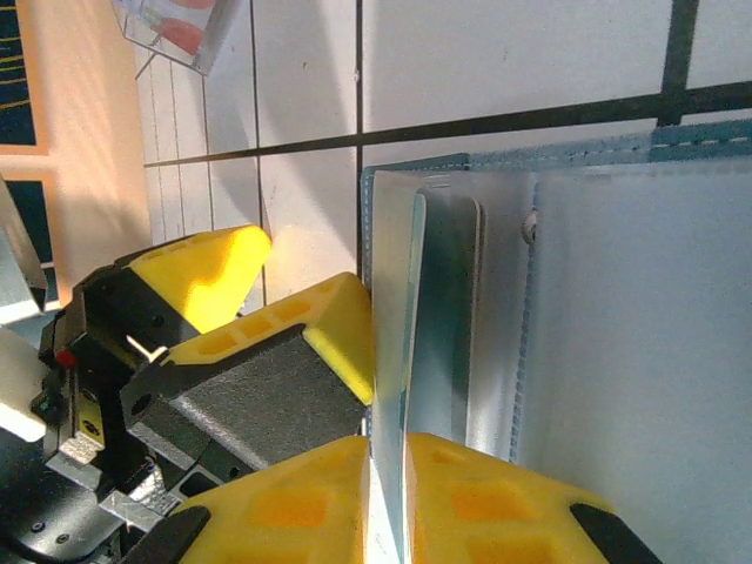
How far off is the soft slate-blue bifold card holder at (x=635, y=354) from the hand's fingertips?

Approximately 5 cm.

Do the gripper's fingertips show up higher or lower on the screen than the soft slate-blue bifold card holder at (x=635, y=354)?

Lower.

